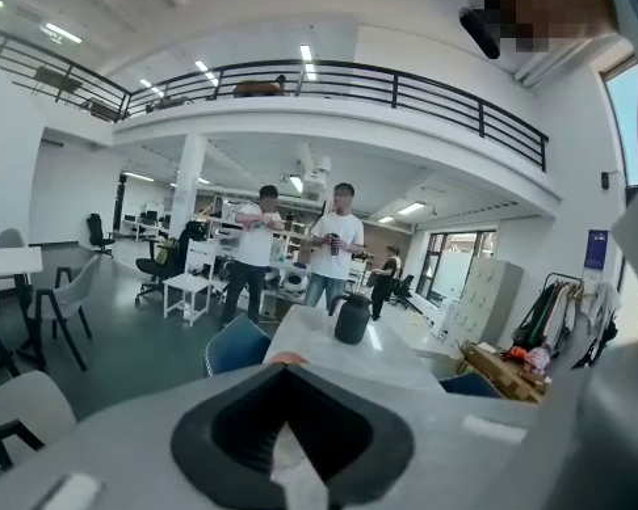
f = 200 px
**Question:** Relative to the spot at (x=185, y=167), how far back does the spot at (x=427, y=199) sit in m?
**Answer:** 1.80

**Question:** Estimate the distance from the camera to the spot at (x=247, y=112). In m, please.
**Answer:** 2.18

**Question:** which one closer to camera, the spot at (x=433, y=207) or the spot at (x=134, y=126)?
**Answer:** spot at (x=134, y=126)

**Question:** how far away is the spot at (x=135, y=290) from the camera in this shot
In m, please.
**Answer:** 1.98

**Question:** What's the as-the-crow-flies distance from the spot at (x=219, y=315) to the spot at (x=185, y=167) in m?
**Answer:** 2.16

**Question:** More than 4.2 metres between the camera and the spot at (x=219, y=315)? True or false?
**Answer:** False.

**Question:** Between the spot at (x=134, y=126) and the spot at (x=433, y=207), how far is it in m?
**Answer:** 5.93

